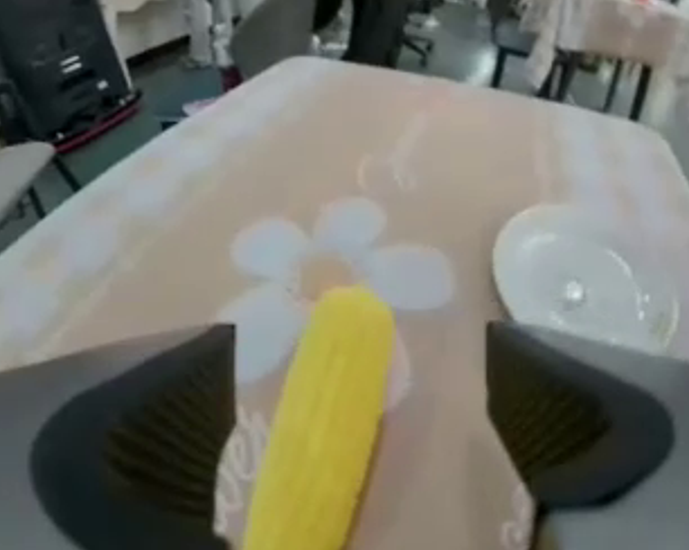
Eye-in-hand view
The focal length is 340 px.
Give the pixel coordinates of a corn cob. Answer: (316, 438)
